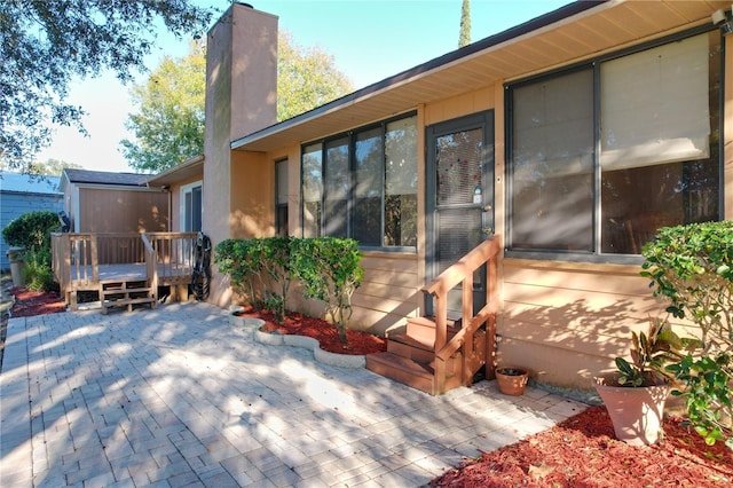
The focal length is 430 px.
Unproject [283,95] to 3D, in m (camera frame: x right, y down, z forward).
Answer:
(-4.58, -8.18, 23.69)

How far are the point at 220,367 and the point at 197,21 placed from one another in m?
5.01

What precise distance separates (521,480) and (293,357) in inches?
127

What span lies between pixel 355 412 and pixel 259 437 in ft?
2.62

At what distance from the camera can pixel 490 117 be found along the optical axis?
4262mm

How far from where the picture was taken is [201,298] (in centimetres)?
922

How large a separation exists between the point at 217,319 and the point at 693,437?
6541 mm

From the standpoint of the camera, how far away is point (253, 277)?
7969mm

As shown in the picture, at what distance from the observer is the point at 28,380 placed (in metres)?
4.31

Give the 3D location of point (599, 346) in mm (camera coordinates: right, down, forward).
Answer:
(1857, 817, 3422)

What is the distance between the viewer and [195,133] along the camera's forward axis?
21.3 meters

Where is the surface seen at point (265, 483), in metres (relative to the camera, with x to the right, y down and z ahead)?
(-0.58, 1.36, 2.44)

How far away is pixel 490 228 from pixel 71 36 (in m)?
6.37

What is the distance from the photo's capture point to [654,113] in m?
3.19

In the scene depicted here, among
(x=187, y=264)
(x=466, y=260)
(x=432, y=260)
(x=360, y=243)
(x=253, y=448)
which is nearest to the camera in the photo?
(x=253, y=448)

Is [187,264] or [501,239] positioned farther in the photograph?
[187,264]

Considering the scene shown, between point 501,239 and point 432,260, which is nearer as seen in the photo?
point 501,239

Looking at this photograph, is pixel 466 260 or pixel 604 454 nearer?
pixel 604 454

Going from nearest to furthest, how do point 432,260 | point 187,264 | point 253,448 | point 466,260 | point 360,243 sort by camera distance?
point 253,448, point 466,260, point 432,260, point 360,243, point 187,264

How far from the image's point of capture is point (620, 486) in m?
2.24

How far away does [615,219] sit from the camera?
133 inches

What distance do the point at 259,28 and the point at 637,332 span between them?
8292 mm

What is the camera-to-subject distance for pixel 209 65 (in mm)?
9250
